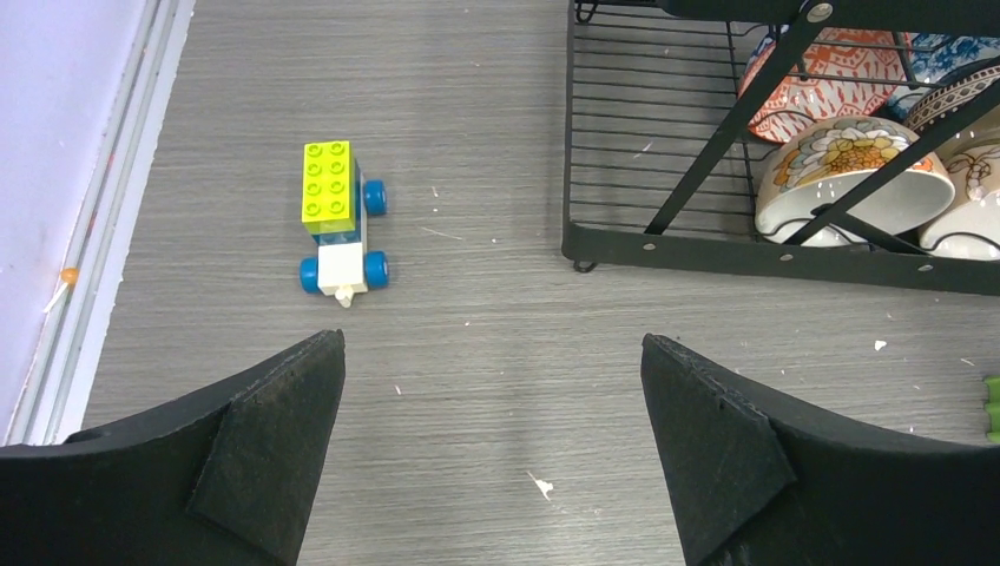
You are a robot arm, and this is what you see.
The block toy car at (344, 270): left or right of the hand? Left
The gripper needs to line up with the rack at (664, 153); what side-to-side move does that take? Right 5.7 inches
I need the approach-axis distance from the fingertips to the block toy car at (344, 270). 6.4 inches
How much does the wrist need to advance for the fingertips to be even with the rack at (664, 153)? 11.3 inches
